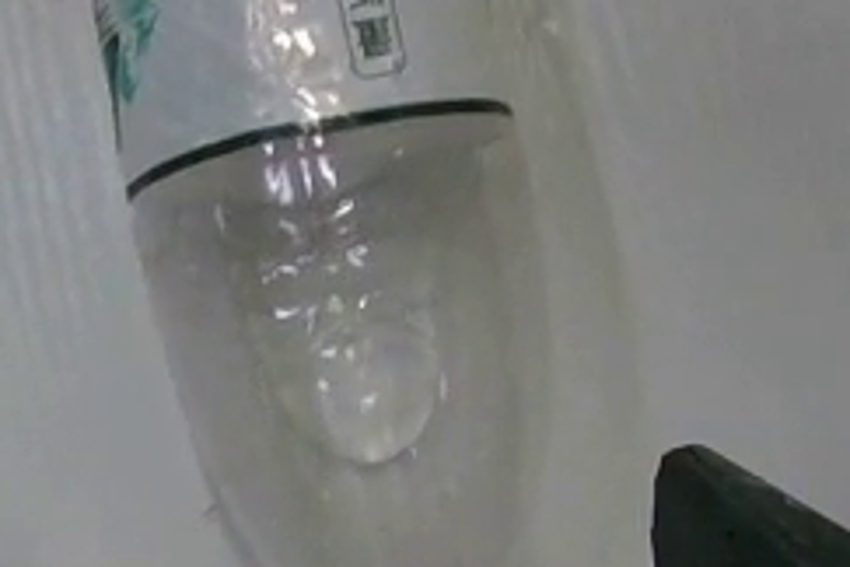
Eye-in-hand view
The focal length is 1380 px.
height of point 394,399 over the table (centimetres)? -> Its height is 4.6 cm.
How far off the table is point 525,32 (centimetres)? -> It's 0.0 cm up.
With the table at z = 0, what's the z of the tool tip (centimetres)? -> The tips are 10.2 cm up.
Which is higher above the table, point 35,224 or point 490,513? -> Point 490,513 is higher.
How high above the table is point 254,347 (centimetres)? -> It's 4.7 cm up.
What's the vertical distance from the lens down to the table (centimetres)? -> It's 25.2 cm up.
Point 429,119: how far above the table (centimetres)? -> Its height is 5.6 cm.
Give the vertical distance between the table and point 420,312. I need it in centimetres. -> It's 4.8 cm up.
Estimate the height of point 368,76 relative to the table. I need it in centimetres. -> Its height is 5.9 cm.
